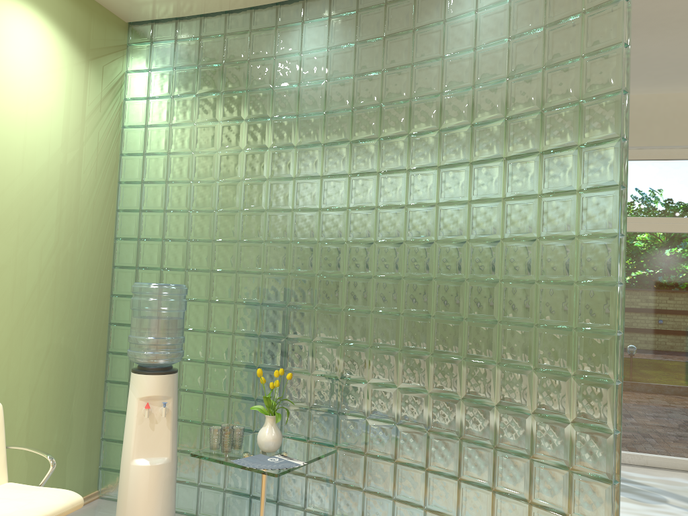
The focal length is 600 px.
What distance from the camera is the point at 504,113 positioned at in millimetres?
2928

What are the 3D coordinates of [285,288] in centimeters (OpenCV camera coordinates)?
(-36, 19, 370)

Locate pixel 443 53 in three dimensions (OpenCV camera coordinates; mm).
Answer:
(535, -1104, 3215)

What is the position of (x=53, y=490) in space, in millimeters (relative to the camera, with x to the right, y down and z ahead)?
(-1379, 1105, 2827)

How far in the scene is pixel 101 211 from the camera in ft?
13.4

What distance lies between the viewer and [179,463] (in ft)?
12.9

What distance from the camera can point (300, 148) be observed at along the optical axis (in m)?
3.72

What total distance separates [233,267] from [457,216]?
5.08 feet

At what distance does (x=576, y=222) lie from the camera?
2592 millimetres

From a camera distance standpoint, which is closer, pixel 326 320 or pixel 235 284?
pixel 326 320

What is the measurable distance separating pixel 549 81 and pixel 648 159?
3.58 metres

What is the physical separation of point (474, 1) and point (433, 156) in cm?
82

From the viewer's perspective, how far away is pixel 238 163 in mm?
3918

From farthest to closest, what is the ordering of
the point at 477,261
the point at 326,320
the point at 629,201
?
the point at 629,201
the point at 326,320
the point at 477,261

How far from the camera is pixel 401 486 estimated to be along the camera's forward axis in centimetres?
320

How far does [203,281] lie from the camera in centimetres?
396

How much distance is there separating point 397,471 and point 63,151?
2.77 meters

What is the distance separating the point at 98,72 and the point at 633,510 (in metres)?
4.90

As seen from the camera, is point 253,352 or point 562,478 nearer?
point 562,478

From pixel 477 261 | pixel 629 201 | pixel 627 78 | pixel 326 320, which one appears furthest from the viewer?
pixel 629 201

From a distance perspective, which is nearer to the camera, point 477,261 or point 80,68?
point 477,261

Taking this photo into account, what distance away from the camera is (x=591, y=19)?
2604 millimetres

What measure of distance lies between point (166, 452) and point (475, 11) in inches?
113
